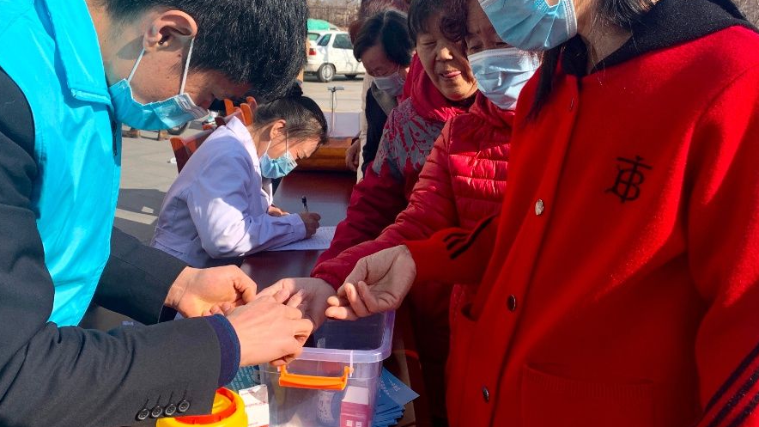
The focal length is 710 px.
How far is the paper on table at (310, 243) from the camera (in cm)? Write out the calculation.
Edge pixels: (282, 250), (335, 226)
Real size ≈ 22.8 cm
Size in the image = √((335 - 282)² + (250 - 226)²) = 58 px
Depth = focal length · real size / size in the image = 710 · 22.8 / 58 = 279.1 cm
